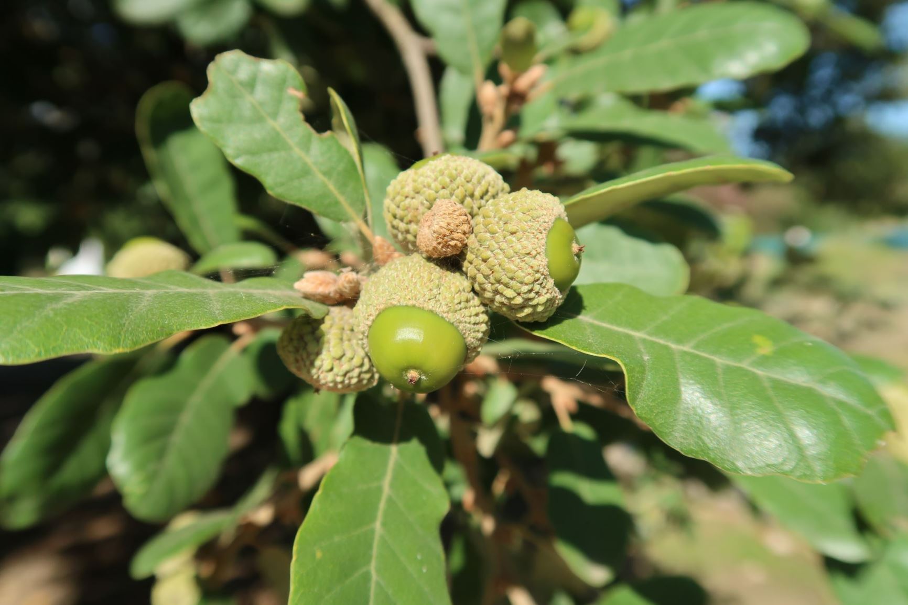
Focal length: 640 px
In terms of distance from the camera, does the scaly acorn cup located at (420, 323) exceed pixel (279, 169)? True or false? false
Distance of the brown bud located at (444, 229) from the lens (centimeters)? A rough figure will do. 9 cm
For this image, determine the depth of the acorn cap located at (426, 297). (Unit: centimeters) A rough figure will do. 9 cm
